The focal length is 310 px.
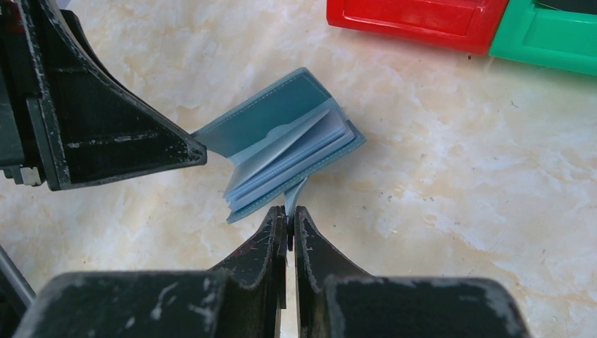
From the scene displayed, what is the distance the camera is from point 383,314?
31 mm

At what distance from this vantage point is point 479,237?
7.67 inches

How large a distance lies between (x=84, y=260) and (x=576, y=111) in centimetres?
43.5

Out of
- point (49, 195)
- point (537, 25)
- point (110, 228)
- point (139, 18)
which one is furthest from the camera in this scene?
point (139, 18)

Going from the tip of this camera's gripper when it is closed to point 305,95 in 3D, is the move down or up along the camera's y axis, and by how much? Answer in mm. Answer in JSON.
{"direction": "up", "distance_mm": 68}

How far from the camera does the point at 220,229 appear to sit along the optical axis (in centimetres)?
26.3

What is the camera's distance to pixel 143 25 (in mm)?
372

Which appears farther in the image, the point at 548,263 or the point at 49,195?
the point at 49,195

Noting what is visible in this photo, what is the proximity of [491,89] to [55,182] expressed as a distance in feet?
0.914

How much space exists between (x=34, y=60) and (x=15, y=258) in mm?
325

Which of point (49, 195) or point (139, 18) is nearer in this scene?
point (49, 195)

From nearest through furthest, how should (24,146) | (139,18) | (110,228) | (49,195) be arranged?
(24,146) → (110,228) → (49,195) → (139,18)

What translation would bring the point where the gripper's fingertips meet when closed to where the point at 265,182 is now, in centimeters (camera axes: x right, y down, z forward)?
(-1.7, -1.3, 4.6)

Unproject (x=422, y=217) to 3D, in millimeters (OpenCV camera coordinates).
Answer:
(85, 32, 210)

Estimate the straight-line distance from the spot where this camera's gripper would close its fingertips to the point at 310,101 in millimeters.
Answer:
82

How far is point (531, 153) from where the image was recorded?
0.644 feet

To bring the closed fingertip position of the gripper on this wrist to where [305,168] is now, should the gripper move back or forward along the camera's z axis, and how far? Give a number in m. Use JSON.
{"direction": "forward", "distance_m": 0.041}

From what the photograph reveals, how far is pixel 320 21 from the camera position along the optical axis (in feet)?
0.921

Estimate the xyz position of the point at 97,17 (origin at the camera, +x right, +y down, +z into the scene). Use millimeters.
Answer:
(-276, -210, 412)

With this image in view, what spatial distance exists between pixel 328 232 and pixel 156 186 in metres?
0.180

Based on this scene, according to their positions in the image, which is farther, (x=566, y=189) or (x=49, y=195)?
(x=49, y=195)

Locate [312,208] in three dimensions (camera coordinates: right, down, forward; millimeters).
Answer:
(11, 29, 239)

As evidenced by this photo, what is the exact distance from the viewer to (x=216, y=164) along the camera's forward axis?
281mm

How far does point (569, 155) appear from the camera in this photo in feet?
0.620

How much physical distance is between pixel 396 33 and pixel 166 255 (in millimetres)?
267

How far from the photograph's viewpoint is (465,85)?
22.1 cm

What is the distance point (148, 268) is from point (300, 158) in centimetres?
19.2
